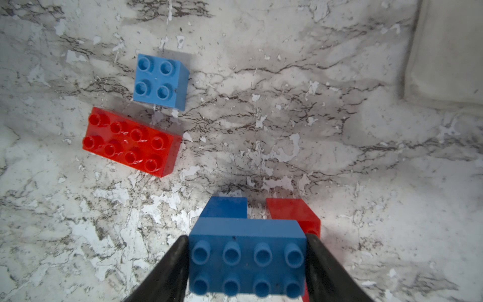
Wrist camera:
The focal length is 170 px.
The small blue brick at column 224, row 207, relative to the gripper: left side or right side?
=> left
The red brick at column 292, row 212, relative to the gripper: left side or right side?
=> right
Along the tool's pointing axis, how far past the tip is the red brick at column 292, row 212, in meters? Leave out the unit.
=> 0.028
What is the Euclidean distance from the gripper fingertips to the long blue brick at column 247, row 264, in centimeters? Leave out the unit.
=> 1.0
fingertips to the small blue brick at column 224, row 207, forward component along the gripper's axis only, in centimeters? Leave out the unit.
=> 3.1
